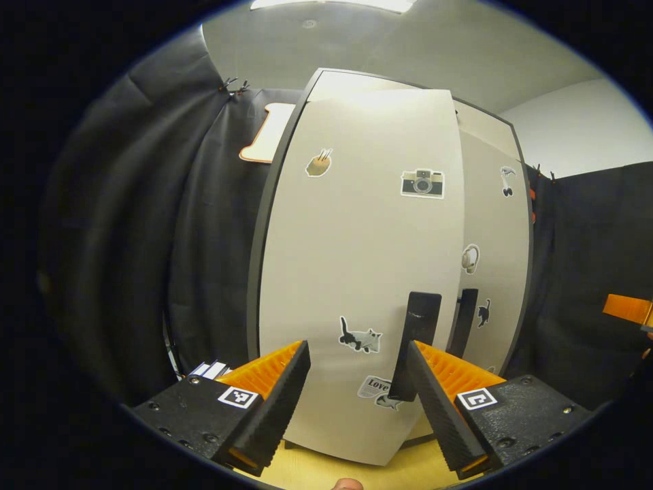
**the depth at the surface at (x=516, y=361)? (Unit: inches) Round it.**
Its depth is about 28 inches.

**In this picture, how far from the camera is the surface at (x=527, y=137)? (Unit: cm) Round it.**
The surface at (x=527, y=137) sits about 84 centimetres away.

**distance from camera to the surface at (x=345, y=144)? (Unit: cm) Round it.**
Roughly 28 centimetres from the viewpoint.

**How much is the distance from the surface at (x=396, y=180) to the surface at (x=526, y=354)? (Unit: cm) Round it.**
Best guess: 143 centimetres.

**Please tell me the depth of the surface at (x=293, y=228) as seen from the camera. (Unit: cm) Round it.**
The depth is 28 centimetres.

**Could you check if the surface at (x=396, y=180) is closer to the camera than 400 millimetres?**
Yes.

